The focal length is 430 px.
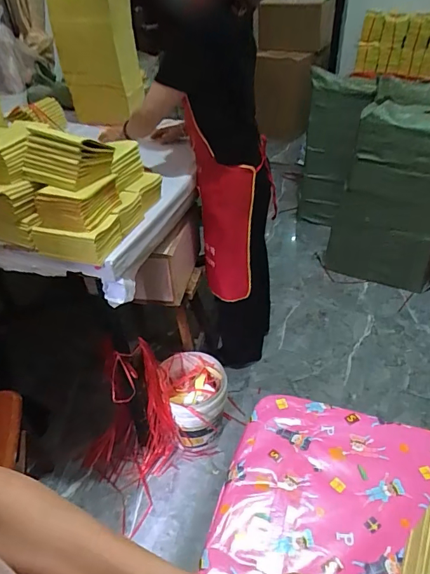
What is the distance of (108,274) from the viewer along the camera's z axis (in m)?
1.026

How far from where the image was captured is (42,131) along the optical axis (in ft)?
3.257

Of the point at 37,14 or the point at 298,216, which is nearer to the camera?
the point at 37,14

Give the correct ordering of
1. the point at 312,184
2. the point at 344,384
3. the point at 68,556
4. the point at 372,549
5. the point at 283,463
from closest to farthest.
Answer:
the point at 68,556, the point at 372,549, the point at 283,463, the point at 344,384, the point at 312,184

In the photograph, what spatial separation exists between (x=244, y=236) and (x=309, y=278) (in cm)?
87.7

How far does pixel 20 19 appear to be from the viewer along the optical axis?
210.6 centimetres

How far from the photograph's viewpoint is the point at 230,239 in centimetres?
147.7

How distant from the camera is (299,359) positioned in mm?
1792

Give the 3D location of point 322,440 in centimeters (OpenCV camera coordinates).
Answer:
(18.1, 25.6, 69.7)

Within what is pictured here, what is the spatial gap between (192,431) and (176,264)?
21.90 inches

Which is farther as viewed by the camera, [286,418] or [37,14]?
[37,14]

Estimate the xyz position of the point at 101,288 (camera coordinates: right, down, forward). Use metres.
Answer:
(-0.274, 0.005, 1.057)

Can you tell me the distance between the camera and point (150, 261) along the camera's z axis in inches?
50.72

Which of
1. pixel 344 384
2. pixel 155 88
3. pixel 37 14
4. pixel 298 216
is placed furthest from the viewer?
pixel 298 216

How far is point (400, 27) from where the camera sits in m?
1.872

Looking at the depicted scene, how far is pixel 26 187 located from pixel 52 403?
90.6cm

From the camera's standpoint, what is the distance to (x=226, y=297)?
1.617 m

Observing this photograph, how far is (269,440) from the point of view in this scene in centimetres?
70.5

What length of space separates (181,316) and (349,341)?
769 millimetres

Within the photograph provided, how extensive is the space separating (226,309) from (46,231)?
0.978 metres

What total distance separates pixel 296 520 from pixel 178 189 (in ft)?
3.226

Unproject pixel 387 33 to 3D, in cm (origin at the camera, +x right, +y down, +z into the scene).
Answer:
(75.4, -109.9, 192.9)

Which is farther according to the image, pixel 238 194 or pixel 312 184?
pixel 312 184
